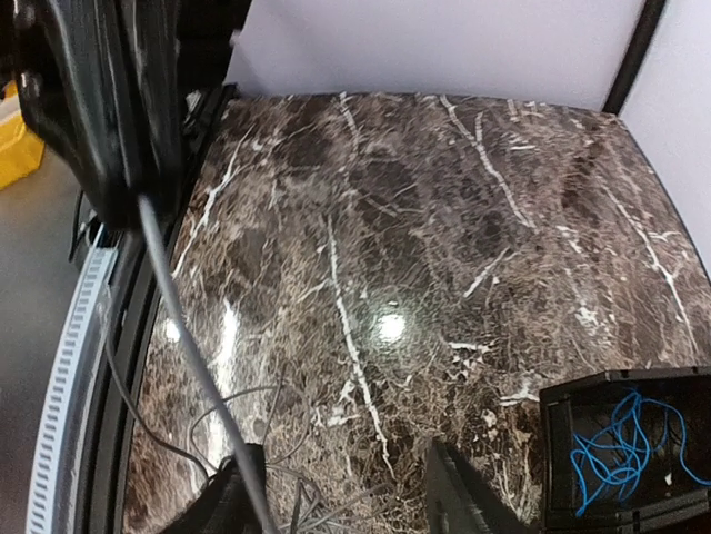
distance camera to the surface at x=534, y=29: 49.1 cm.
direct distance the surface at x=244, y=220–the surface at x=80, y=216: 26.0 cm.
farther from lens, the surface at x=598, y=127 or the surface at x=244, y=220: The surface at x=598, y=127.
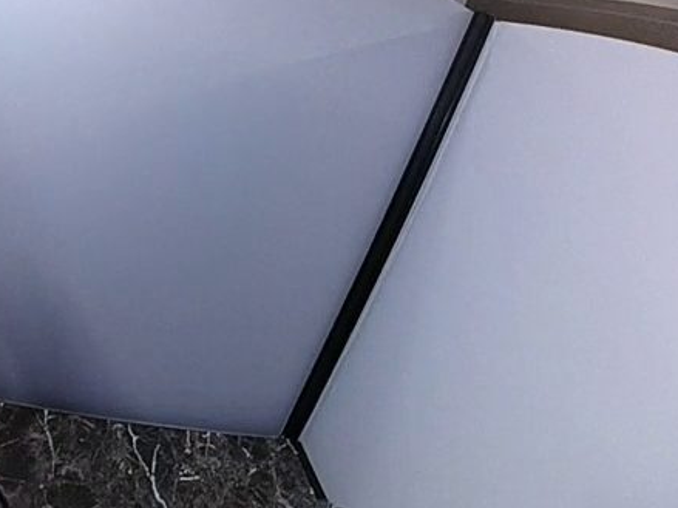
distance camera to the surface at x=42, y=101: 67.9 cm.
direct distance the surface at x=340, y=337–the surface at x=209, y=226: 35.9 cm.
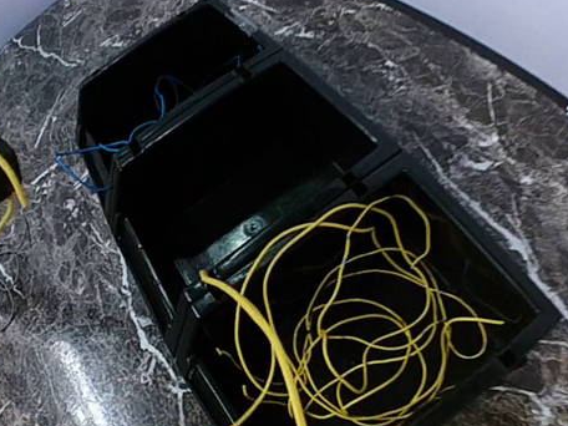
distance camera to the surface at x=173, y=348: 24.1 cm.
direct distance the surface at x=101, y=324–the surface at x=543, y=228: 34.0 cm.
